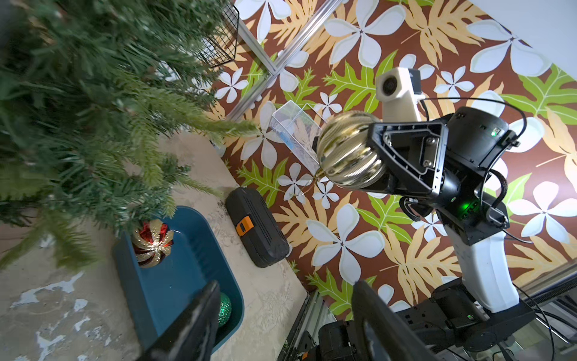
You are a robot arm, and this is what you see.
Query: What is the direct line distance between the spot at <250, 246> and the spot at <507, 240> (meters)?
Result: 0.733 meters
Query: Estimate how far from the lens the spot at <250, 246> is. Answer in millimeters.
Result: 588 millimeters
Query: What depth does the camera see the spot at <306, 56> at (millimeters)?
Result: 794 millimeters
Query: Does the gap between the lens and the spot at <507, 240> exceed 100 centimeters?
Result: No
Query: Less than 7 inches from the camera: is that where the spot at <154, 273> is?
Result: No
